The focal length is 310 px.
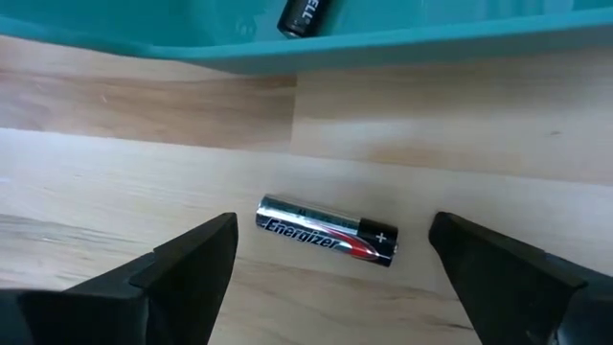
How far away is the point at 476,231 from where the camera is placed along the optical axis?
89mm

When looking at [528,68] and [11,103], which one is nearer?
[528,68]

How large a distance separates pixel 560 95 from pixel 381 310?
86 mm

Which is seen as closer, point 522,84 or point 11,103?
point 522,84

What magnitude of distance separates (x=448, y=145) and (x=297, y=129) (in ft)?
0.160

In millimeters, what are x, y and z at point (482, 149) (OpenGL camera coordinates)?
(53, 8, -95)

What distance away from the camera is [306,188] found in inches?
4.19

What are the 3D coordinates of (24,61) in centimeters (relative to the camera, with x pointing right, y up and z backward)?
(-11.5, 4.5, -12.4)

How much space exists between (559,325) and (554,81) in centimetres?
6.7

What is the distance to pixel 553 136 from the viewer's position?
0.299 feet

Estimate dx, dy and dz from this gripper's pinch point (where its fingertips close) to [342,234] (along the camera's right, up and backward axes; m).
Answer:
(0.000, 0.000, 0.011)

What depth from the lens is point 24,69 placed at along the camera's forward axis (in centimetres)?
12.4

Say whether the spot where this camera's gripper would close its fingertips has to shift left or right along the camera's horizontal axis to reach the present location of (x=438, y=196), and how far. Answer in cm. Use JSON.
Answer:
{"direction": "right", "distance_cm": 3.0}

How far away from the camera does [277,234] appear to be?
0.110 meters

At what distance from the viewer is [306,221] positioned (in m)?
0.101

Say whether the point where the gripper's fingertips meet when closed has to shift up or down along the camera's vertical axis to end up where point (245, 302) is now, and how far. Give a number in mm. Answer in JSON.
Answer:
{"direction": "down", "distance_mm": 29}

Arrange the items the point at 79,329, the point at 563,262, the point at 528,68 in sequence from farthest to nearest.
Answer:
the point at 528,68, the point at 563,262, the point at 79,329

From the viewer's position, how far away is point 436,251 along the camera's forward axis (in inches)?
3.92

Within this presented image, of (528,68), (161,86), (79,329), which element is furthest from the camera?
(161,86)

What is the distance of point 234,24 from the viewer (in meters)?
0.111

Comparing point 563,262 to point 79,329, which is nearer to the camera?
point 79,329

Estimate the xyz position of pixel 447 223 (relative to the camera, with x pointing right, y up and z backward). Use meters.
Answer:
(0.044, -0.016, -0.098)

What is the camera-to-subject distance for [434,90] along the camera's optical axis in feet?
0.316

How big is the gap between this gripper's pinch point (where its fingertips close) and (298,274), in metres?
0.022

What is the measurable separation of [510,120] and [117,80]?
0.137 meters

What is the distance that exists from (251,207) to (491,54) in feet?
0.289

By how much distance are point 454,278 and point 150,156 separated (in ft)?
0.376
